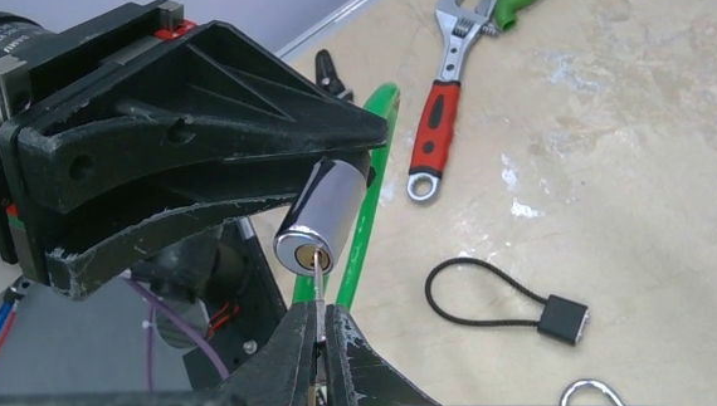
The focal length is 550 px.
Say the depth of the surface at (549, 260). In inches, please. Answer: 19.1 inches.
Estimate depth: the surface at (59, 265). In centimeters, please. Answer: 16.0 centimeters.
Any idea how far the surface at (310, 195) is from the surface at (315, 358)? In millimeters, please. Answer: 84 millimeters.
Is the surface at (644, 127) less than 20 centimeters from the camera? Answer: No.
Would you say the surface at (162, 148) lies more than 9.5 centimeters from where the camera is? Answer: Yes.
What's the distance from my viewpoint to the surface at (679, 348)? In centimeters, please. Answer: 42.7 centimeters.
